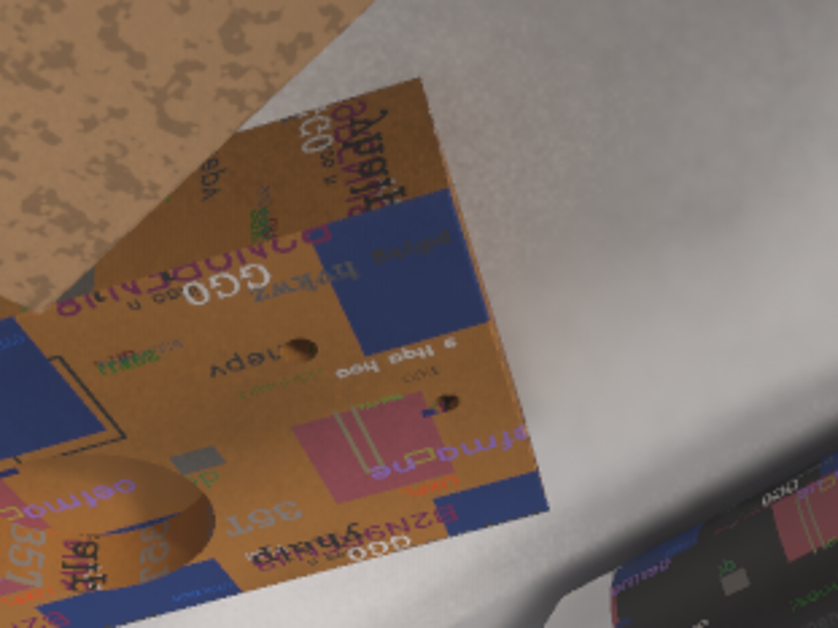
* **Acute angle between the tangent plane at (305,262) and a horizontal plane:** 0°
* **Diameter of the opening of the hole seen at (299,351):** 0.005 metres
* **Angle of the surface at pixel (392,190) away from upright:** 1°
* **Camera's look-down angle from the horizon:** 42°
